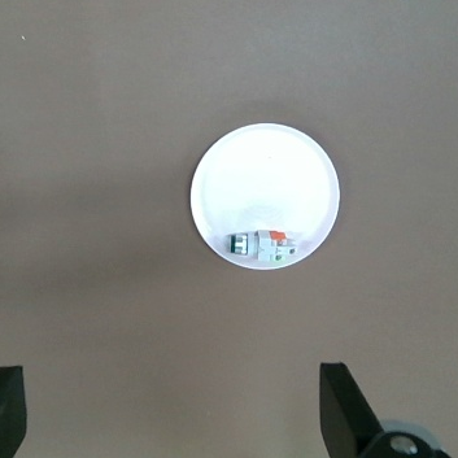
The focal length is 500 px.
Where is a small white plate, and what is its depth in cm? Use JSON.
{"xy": [267, 177], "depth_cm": 63.4}
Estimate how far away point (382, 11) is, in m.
0.600
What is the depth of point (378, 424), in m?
0.114
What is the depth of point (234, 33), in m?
0.607
